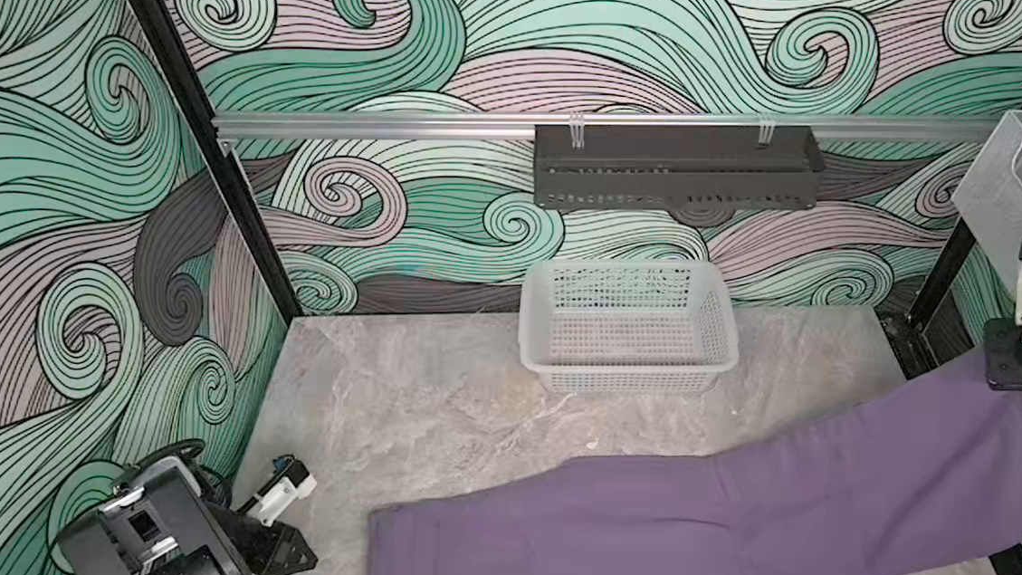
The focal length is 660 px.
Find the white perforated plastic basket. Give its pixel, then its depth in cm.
(583, 325), 121.9 cm
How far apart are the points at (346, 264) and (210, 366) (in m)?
0.296
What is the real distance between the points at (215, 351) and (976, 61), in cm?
119.3
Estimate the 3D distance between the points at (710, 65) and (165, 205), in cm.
77.7
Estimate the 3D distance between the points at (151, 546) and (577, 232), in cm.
79.0
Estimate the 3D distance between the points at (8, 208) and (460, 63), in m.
0.552
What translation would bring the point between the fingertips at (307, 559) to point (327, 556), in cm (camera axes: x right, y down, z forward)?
2.0, 0.2, 2.1
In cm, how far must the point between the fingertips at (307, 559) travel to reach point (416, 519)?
15.4
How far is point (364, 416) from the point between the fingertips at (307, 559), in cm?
26.1
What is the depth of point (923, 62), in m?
0.920
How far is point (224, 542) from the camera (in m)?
0.518
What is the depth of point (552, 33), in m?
0.893
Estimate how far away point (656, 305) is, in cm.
122.3
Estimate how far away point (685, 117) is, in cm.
96.3
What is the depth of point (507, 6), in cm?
86.6
